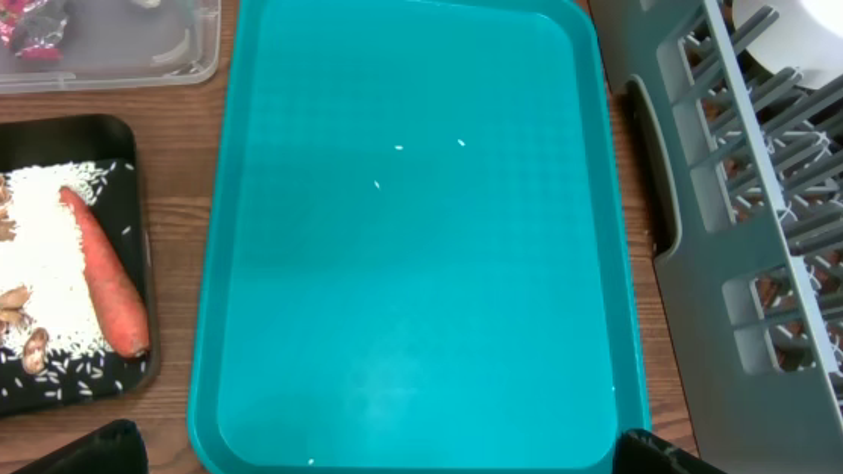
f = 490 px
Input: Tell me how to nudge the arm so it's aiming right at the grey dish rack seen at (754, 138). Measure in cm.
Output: 23.3 to the right, 1.5 up
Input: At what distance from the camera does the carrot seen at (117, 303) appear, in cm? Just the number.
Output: 30.0
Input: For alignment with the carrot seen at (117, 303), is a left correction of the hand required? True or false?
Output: true
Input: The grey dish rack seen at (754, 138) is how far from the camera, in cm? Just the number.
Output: 30.3
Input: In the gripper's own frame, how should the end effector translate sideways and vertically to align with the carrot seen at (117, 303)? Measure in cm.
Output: 16.1 to the left, 7.6 down
